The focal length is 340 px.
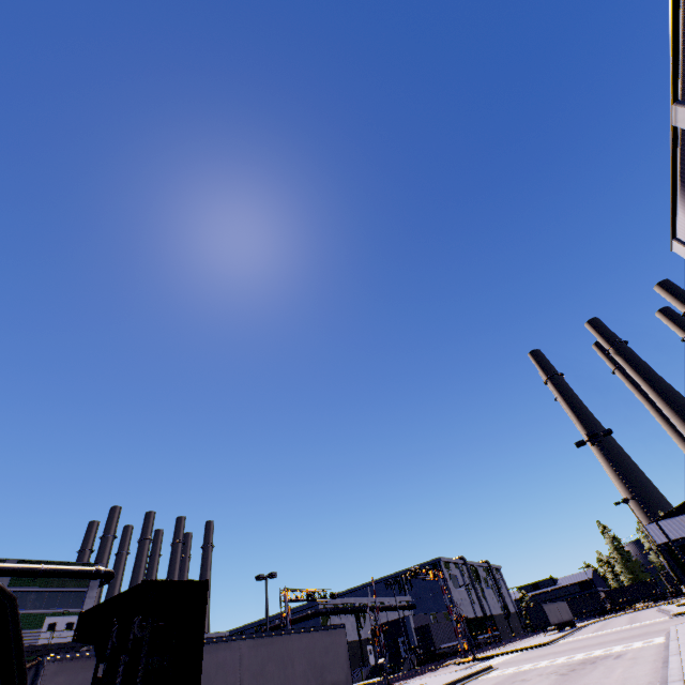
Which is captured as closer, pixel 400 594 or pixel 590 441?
pixel 590 441

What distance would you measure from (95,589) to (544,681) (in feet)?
143

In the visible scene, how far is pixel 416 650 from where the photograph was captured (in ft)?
172

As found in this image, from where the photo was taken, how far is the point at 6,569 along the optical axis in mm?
31844

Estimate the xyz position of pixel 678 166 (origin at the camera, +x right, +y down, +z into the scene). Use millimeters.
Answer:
(14956, -7847, 15266)

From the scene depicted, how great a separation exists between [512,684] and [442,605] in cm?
6930

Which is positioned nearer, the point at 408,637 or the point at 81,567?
the point at 81,567

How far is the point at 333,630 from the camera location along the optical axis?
19.8 metres

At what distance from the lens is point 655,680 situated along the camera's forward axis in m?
9.88

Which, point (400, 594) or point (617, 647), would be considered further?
point (400, 594)

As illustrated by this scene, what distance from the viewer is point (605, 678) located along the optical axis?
11906 mm

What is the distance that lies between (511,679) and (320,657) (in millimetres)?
9738

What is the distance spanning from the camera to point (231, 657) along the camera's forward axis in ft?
49.7

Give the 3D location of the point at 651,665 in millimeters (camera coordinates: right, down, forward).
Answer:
(10974, 11468, 12172)

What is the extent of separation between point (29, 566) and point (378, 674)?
48527 millimetres

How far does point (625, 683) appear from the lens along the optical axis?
10.4 m

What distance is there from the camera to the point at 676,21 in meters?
11.4

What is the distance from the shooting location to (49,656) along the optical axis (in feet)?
36.8

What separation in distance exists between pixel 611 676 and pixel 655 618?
3803cm

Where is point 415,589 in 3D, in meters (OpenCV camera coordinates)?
(16.20, 54.52, 75.69)

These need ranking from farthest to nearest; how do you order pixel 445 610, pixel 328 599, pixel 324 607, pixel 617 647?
pixel 445 610 > pixel 324 607 > pixel 328 599 > pixel 617 647

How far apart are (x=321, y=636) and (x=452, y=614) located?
104 ft

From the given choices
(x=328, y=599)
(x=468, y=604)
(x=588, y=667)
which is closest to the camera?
(x=588, y=667)
